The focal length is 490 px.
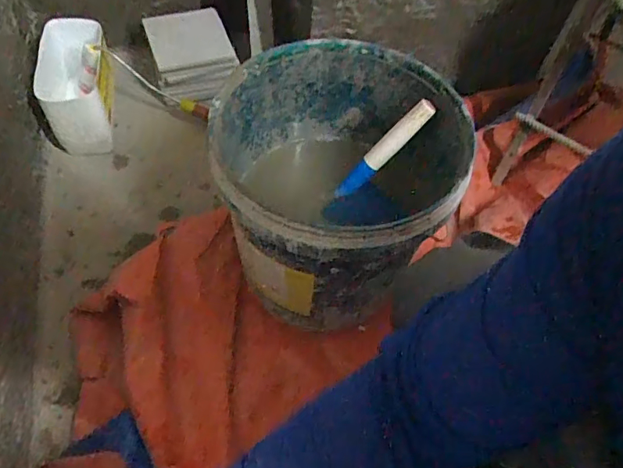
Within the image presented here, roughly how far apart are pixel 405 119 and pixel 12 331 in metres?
0.589

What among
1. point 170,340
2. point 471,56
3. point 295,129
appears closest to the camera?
point 170,340

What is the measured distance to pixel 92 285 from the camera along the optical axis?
81.3cm

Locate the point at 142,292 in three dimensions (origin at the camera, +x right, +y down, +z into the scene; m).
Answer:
(-0.241, 0.083, 0.697)

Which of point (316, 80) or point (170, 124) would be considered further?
point (170, 124)

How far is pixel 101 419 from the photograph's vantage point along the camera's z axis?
646 mm

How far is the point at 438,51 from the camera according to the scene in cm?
93.6

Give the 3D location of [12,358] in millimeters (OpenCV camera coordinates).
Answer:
(-382, 159, 623)

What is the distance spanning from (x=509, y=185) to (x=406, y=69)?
403mm

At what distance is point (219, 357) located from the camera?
2.341ft

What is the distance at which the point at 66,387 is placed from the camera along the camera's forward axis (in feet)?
2.356

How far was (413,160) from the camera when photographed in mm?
680

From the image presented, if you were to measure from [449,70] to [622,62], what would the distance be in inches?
13.36

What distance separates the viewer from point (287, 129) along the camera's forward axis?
0.761 meters

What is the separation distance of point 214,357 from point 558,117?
83.5 cm

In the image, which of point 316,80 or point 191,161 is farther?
point 191,161

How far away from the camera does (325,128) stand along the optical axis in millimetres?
776

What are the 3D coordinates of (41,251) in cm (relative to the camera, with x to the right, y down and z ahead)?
(-43.0, 2.8, 77.6)

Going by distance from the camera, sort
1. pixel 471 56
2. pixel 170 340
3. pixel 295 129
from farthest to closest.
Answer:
pixel 471 56, pixel 295 129, pixel 170 340

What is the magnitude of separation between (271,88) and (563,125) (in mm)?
684

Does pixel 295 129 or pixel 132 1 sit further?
pixel 132 1

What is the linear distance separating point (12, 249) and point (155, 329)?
0.777 ft

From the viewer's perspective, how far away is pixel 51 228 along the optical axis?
81.2 cm
